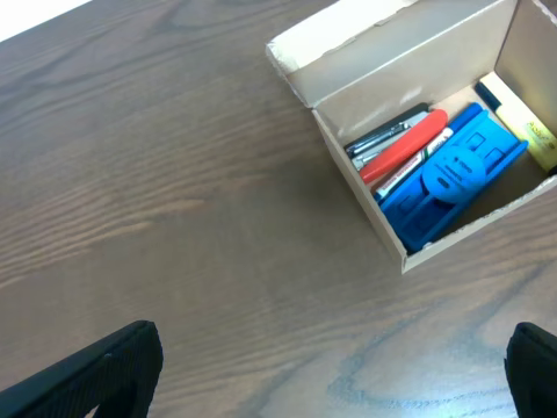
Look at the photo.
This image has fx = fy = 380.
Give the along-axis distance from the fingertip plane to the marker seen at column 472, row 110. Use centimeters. 29.5 cm
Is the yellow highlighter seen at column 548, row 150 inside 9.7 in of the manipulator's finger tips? no
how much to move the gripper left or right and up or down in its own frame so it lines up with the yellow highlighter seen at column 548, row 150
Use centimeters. 19.7 cm right; 2.9 cm down
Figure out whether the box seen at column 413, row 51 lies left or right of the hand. right
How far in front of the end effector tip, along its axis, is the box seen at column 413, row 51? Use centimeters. 24.0 cm
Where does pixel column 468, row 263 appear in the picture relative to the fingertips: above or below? above
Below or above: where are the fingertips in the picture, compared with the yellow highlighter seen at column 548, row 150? below
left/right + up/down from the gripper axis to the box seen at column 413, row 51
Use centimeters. 6.4 cm right; 5.4 cm up
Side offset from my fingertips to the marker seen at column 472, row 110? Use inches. 5.4 in right
